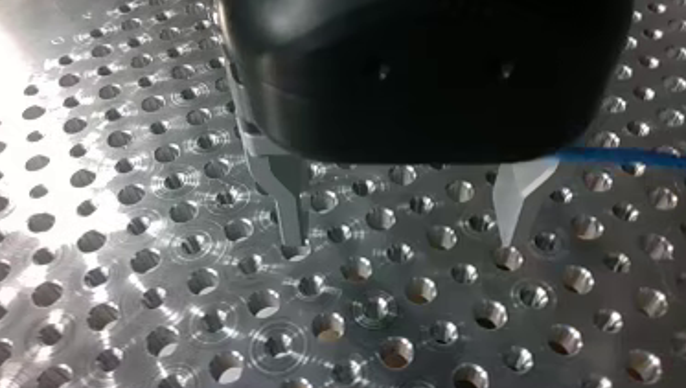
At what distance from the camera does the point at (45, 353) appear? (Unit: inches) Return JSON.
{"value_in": 6.1}
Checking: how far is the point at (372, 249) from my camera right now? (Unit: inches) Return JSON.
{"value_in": 6.7}
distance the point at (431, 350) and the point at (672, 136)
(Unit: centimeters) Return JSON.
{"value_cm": 11.8}
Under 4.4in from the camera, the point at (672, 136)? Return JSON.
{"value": false}
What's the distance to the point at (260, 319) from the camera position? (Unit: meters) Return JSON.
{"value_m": 0.157}
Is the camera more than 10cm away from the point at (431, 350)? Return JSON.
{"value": true}
